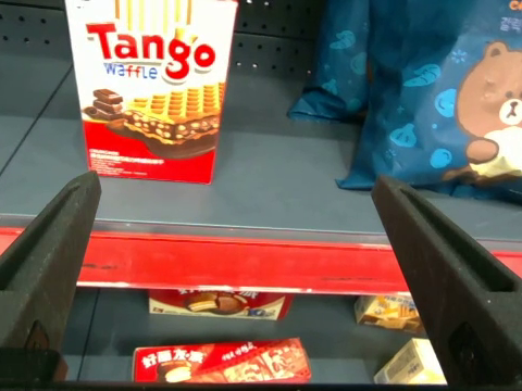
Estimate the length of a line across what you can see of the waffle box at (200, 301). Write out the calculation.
True span ≈ 27.3 cm
Edge pixels: (149, 299), (289, 307)
Span in pixels = √((289 − 149)² + (307 − 299)²) = 140 px
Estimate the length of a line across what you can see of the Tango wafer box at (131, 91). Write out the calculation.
True span ≈ 10.9 cm
Edge pixels: (78, 91), (224, 91)
Span in pixels = 224 − 78 = 146 px
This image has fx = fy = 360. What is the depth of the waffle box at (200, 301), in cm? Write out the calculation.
Distance = focal length × true span ÷ span in pixels = 360 × 27.3 ÷ 140 = 70.2 cm
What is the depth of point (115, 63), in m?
0.251
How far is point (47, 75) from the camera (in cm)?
44.4
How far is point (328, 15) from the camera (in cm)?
38.4
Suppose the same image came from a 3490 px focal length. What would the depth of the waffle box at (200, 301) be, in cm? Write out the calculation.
Distance = focal length × true span ÷ span in pixels = 3490 × 27.3 ÷ 140 = 680.5 cm
